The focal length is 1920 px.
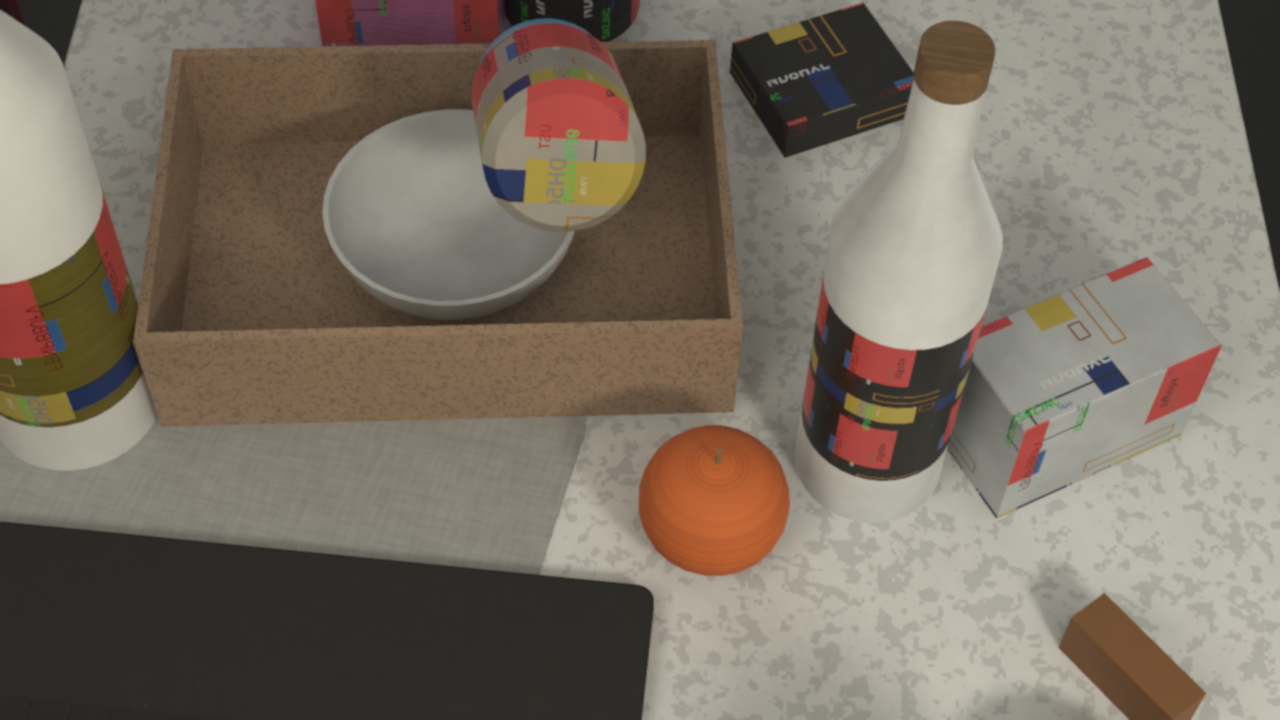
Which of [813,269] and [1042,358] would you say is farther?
[813,269]

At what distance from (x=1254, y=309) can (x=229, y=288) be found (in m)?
0.566

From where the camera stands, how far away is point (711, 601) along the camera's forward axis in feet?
3.123

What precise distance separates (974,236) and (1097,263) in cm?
28.5

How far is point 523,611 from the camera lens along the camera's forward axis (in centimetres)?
93.1

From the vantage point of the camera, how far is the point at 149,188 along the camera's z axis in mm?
1100

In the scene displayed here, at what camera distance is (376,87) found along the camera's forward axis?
1082mm

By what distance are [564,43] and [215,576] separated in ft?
1.041

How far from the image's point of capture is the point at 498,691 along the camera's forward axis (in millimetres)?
906

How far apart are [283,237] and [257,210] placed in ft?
0.084

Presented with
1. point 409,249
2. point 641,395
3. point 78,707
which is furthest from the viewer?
point 409,249

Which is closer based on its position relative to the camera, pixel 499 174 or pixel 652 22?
pixel 499 174

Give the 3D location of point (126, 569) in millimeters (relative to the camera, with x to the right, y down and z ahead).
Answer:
(-251, 102, 940)

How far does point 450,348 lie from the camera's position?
0.958 meters

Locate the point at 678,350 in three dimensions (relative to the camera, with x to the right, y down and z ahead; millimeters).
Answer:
(19, -5, 969)

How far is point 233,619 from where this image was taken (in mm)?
925

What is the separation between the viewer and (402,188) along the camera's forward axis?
1.077 meters

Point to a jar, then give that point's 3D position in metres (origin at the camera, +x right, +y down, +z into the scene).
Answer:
(556, 127), at (-0.040, -0.113, 0.930)
